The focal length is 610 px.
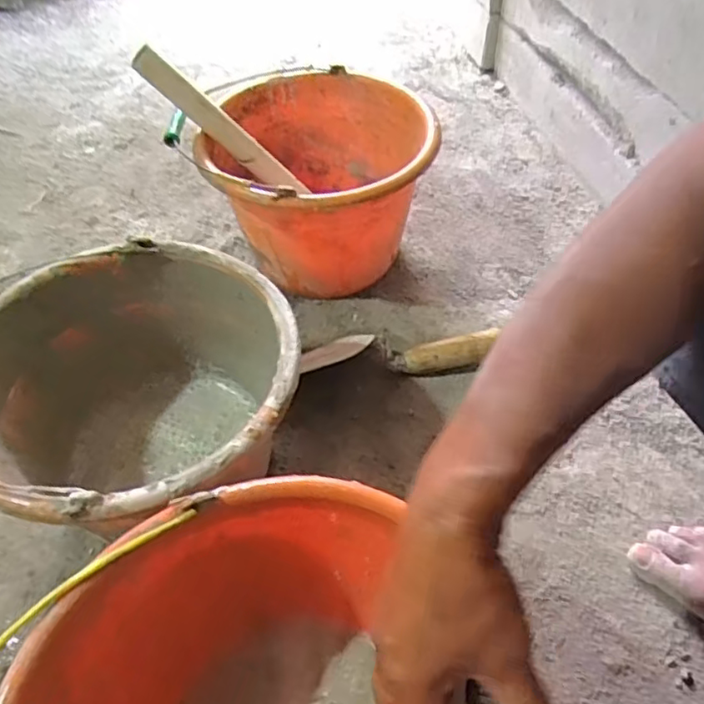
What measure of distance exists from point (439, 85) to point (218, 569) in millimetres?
1014

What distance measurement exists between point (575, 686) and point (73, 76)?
1311mm

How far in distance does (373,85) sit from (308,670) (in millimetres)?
664

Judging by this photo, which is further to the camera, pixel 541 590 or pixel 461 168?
pixel 461 168

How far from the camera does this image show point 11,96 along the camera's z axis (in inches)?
46.04

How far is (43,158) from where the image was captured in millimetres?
1030

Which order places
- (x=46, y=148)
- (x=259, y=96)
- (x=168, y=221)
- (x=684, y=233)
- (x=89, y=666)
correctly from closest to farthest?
1. (x=684, y=233)
2. (x=89, y=666)
3. (x=259, y=96)
4. (x=168, y=221)
5. (x=46, y=148)

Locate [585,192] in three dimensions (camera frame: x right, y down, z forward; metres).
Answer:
(0.349, -0.238, 0.914)

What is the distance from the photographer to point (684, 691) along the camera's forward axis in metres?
0.501

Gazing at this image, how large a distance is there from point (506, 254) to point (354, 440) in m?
0.359

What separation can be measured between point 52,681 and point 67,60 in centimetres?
127.5

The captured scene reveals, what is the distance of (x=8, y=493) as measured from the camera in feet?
1.399

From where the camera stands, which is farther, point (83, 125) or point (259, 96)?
point (83, 125)

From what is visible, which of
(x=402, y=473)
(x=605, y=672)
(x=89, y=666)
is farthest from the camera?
(x=402, y=473)

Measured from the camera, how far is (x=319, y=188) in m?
0.881

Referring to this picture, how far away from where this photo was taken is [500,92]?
43.83 inches

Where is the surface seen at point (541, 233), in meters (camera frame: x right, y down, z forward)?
(0.269, -0.168, 0.869)

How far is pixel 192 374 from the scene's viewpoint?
685 mm

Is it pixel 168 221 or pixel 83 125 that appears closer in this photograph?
pixel 168 221

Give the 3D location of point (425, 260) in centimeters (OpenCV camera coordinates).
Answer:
(10.1, -12.5, 83.8)

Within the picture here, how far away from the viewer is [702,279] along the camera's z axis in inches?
11.12

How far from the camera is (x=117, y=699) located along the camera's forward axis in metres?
0.408

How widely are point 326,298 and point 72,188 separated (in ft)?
1.629
